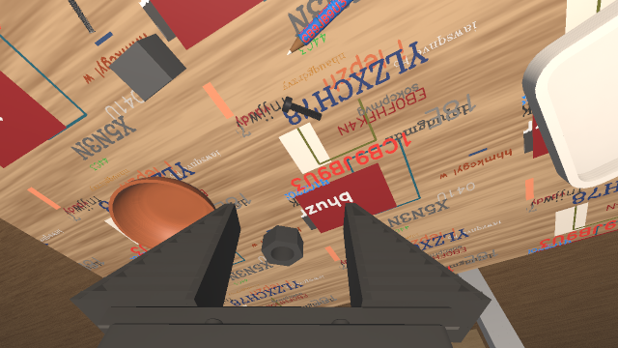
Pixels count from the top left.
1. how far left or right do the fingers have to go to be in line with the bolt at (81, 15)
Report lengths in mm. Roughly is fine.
The left/right displacement of the bolt at (81, 15) relative to the tool tip is 131 mm to the left.
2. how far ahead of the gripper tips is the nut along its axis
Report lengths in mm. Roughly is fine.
Along the tool axis, the nut sits beyond the tool tip by 94 mm.
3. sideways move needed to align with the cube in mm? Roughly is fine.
The off-center distance of the cube from the gripper centerline is 89 mm to the left.
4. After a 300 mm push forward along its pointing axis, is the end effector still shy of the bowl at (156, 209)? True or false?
False
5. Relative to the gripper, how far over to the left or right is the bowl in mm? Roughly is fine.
The horizontal offset in the image from the tool tip to the bowl is 140 mm to the left.
